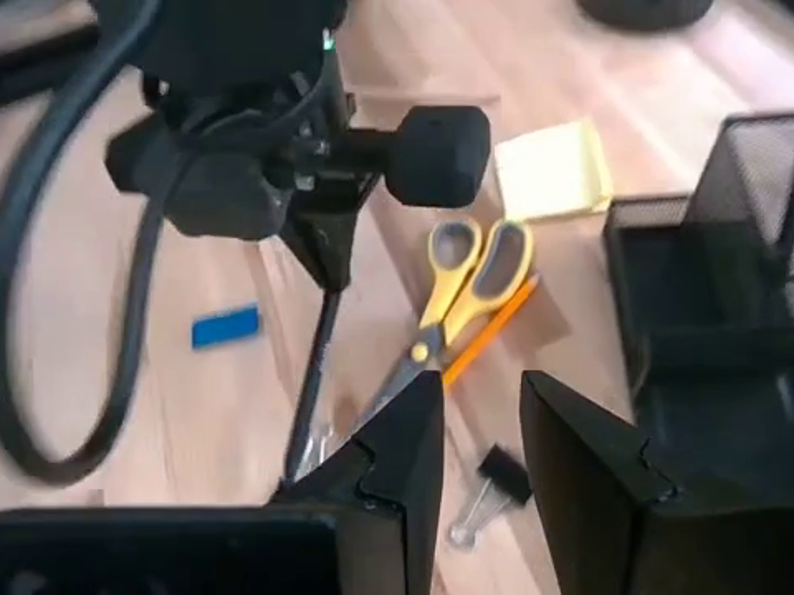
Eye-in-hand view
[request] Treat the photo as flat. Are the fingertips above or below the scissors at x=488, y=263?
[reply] below
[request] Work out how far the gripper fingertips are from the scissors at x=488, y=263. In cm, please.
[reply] 26.0 centimeters
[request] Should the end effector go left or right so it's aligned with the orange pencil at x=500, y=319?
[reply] right
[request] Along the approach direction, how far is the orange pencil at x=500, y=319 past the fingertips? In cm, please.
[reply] 22.3 centimeters
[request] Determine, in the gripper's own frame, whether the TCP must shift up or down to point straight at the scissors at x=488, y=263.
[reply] down
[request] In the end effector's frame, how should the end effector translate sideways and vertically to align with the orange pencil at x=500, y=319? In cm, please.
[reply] right 2.9 centimeters / down 7.9 centimeters
